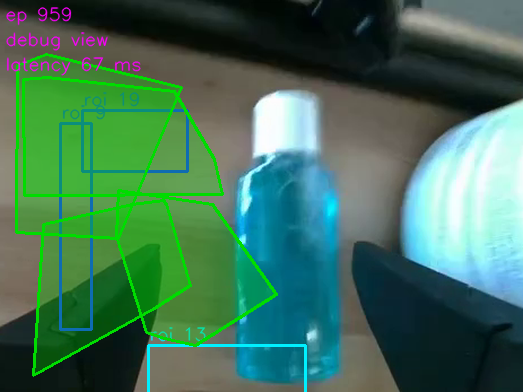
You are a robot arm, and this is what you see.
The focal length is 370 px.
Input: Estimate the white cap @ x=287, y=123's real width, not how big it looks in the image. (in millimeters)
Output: I'd say 20 millimeters.
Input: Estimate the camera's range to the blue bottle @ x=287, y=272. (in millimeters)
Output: The camera is 106 millimeters from the blue bottle @ x=287, y=272.
